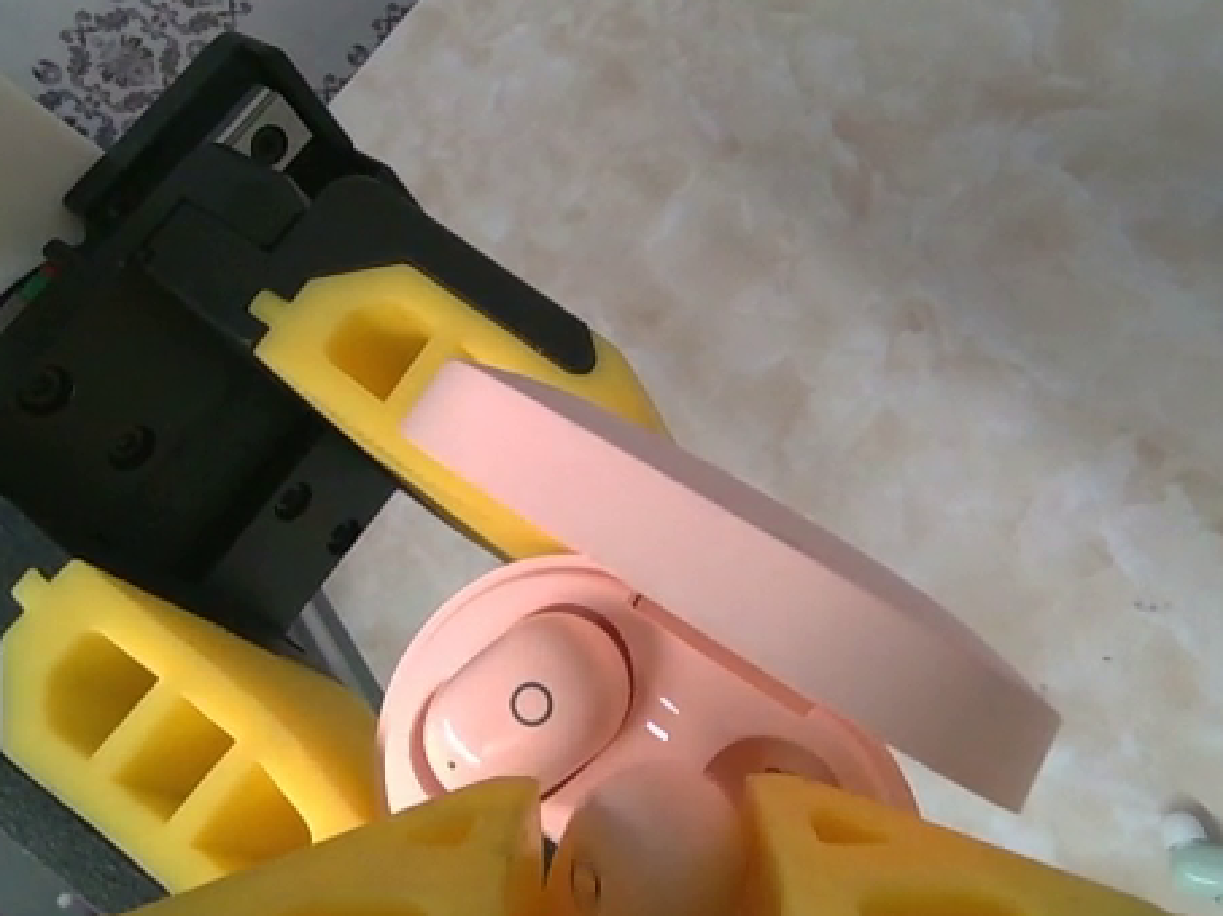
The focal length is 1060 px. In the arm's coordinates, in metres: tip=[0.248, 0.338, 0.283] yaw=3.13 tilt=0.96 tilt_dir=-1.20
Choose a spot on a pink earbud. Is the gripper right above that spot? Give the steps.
Pink earbud: pixel (540, 699)
Where the gripper would land: (646, 829)
Gap right in the image ≈ -0.009 m
Gap up in the image ≈ 0.012 m
Image right, in the arm's axes = (cos(yaw), sin(yaw)) = (cos(3.13), sin(3.13)) = (-1.000, 0.012)
Image up, in the arm's axes = (-sin(yaw), cos(yaw)) = (-0.012, -1.000)
Move = gap right * image right + gap up * image up = -0.009 * (-1.000, 0.012) + 0.012 * (-0.012, -1.000) = (0.009, -0.012) m
Goal = tip + move = (0.248, 0.338) + (0.009, -0.012) = (0.257, 0.326) m
Distance to move = sqrt(0.009^2 + (-0.012)^2) = 0.015 m
Lined up (within 0.02 m)? 0.015 < 0.02, so yes
